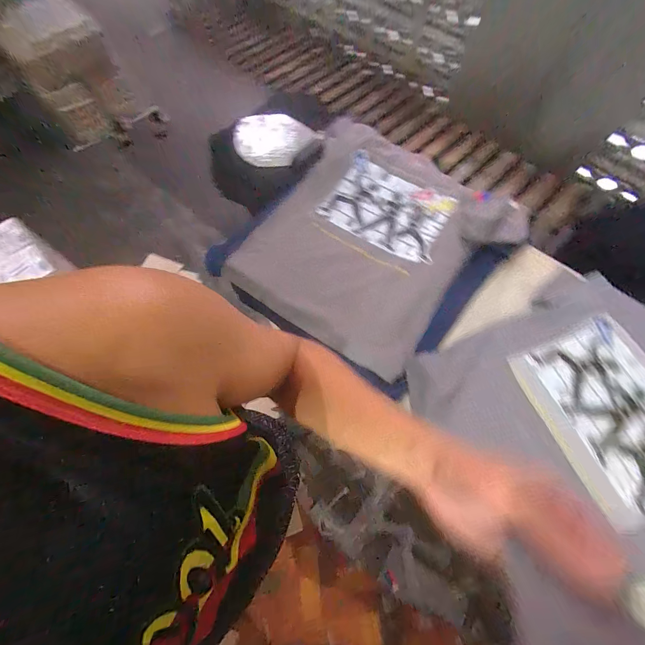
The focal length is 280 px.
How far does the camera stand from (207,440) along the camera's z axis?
188mm

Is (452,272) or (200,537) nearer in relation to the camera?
(200,537)

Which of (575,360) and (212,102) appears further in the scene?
(212,102)

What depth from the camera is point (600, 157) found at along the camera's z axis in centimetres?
196.7

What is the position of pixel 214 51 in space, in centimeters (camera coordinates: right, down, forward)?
(-23.4, -58.7, 61.5)

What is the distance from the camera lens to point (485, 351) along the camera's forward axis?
657mm

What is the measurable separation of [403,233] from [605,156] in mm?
2263

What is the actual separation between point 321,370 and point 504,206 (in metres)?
0.747

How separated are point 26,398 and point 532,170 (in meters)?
2.996

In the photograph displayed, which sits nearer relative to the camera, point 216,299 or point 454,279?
point 216,299

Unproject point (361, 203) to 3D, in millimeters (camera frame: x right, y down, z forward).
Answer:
(113, -348, 831)

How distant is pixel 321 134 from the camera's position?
1.100 m

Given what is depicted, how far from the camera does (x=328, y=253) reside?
0.765 meters

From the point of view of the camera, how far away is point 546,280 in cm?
73.4

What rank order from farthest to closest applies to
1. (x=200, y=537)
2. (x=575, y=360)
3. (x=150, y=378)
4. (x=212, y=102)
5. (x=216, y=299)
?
(x=212, y=102)
(x=575, y=360)
(x=216, y=299)
(x=200, y=537)
(x=150, y=378)

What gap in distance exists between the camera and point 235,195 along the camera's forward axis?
1.462 m

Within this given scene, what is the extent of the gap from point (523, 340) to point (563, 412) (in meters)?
0.166

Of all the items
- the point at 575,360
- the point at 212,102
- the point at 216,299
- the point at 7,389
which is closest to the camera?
the point at 7,389

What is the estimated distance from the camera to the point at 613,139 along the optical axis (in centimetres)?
187.2

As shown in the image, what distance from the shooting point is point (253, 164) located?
1.315m

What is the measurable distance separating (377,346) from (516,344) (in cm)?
33.3

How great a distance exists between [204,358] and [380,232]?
27.57 inches

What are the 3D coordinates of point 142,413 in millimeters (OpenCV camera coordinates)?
(-100, 51, 158)
